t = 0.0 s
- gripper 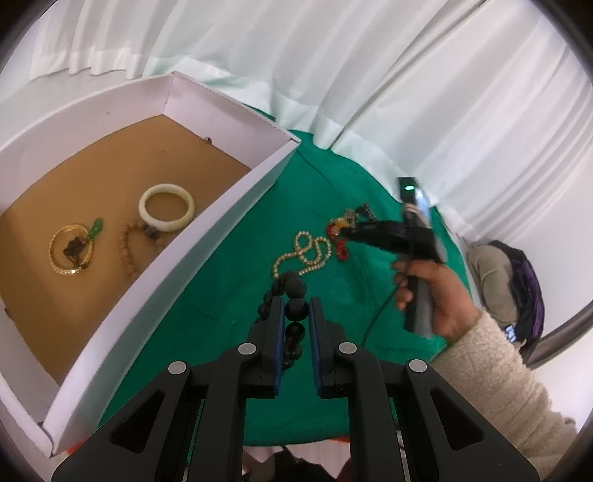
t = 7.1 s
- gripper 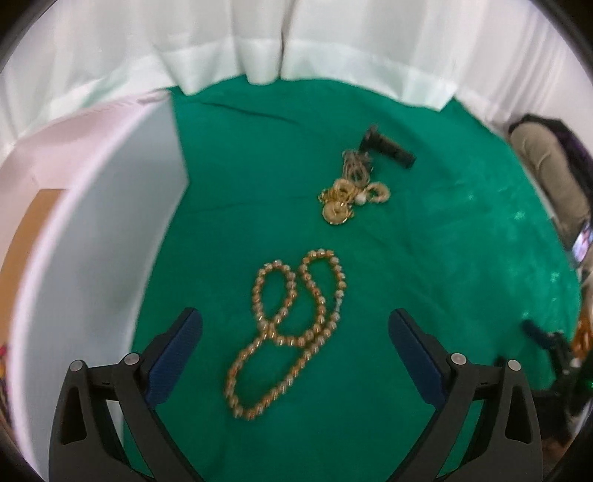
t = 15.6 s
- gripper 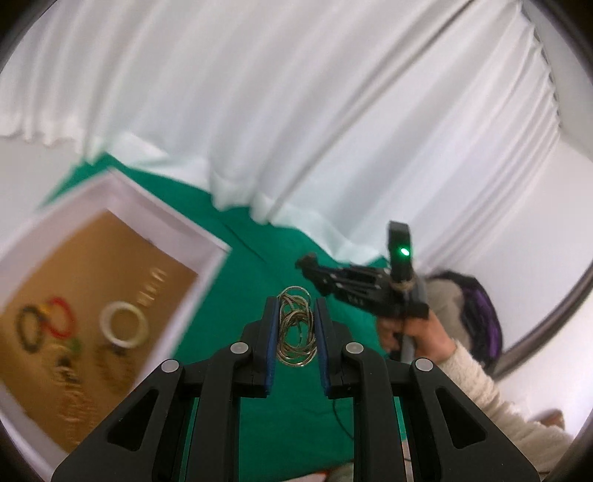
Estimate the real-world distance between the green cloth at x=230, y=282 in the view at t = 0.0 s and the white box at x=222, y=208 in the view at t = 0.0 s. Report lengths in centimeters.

10.1

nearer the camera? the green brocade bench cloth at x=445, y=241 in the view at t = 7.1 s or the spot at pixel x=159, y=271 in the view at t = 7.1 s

spot at pixel x=159, y=271 in the view at t = 7.1 s

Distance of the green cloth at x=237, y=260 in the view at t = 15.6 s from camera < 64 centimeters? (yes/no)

yes

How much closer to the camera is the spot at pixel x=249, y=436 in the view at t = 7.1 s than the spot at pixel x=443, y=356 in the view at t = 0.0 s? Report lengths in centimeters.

10.9

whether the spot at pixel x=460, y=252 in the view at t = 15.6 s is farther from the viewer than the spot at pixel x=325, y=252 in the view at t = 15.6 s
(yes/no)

yes

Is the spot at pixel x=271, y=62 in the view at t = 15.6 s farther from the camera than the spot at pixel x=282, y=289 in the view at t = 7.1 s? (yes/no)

yes

